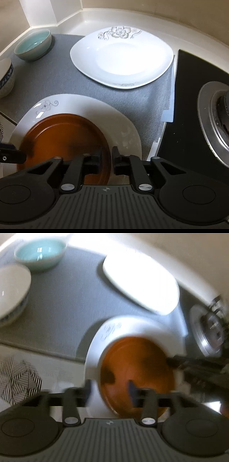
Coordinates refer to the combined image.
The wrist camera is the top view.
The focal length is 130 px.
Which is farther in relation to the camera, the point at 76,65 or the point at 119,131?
the point at 76,65

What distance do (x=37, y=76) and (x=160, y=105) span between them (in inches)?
10.86

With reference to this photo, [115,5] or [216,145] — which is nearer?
[216,145]

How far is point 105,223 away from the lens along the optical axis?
34mm

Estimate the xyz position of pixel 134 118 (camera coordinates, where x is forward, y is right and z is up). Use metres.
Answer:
(0.210, 0.032, -0.007)

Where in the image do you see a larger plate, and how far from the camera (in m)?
(122, 130), 0.173 m

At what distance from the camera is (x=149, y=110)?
0.706 feet

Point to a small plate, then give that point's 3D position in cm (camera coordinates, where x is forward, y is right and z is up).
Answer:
(62, 135), at (16.3, -6.8, -2.8)

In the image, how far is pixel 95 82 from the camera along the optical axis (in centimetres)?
24.5

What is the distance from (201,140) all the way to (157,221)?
0.680 ft

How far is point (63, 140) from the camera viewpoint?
0.160m

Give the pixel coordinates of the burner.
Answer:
(227, 128)

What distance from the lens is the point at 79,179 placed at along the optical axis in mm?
63

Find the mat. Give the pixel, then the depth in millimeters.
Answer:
(59, 77), 258 millimeters

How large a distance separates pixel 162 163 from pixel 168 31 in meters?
0.419

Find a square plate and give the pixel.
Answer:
(122,58)

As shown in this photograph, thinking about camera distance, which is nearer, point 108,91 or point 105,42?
point 108,91

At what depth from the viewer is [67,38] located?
33.2cm

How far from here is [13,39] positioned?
304mm

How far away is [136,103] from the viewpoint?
0.223 metres

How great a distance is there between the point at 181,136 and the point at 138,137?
8.4cm

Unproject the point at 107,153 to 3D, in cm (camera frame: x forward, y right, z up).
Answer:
(14.6, -0.8, -4.4)
